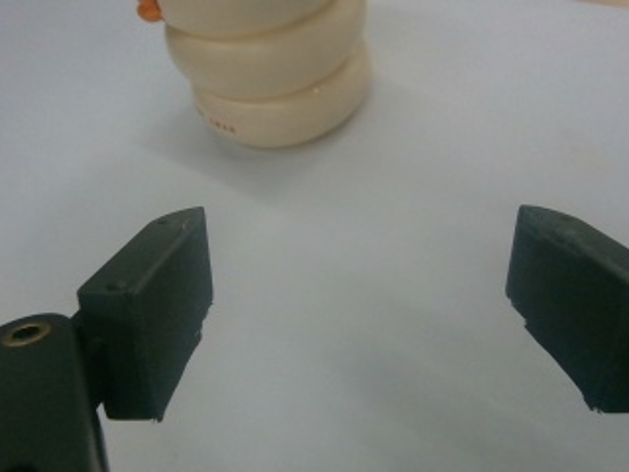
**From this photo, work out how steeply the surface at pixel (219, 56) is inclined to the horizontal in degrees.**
Approximately 75°

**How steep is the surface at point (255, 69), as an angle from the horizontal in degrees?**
Approximately 84°

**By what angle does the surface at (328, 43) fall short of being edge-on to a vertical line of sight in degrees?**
Approximately 5°

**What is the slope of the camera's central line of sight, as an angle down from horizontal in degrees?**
Approximately 54°

